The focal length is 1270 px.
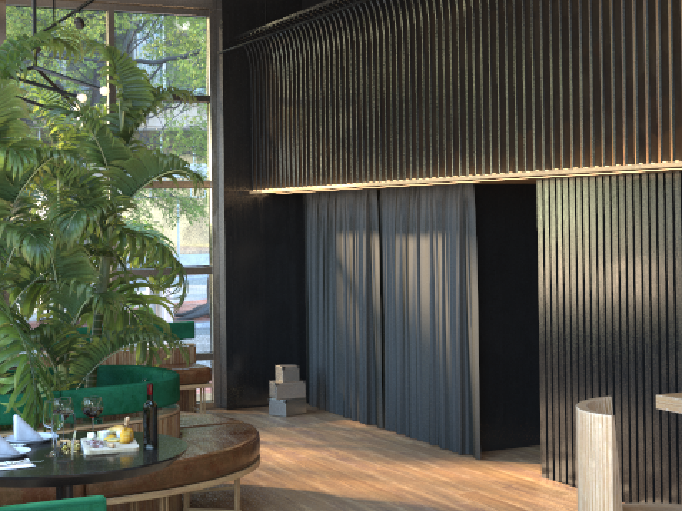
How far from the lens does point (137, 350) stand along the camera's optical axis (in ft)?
29.1

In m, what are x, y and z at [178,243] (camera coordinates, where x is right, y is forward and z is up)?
(-1.52, 12.03, 0.12)

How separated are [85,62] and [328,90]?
99.2 inches

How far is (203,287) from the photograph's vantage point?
12147 millimetres

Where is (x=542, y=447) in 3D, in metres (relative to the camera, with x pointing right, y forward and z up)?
(1.37, 8.61, -1.30)

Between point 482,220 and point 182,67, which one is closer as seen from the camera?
point 482,220

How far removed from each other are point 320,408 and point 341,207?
6.36 ft

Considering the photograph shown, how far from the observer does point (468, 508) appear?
7779 mm

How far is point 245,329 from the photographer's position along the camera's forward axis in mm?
12088

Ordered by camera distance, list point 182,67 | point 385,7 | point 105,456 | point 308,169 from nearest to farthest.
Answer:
point 105,456 → point 385,7 → point 308,169 → point 182,67

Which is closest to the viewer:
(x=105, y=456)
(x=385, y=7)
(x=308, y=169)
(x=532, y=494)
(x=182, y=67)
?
(x=105, y=456)

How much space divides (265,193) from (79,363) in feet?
14.4

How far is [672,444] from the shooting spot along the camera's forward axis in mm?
7365

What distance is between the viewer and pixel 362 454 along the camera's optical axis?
963cm

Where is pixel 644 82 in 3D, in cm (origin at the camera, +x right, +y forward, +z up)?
(164, 676, 94)

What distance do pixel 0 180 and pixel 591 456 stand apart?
14.8 feet

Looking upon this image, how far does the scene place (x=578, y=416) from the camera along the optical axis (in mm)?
4404

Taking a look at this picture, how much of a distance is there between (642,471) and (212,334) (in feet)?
18.0

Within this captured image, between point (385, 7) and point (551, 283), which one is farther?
point (385, 7)

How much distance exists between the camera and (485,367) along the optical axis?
378 inches

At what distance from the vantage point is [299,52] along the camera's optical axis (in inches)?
431

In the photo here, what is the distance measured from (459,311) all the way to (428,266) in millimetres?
626
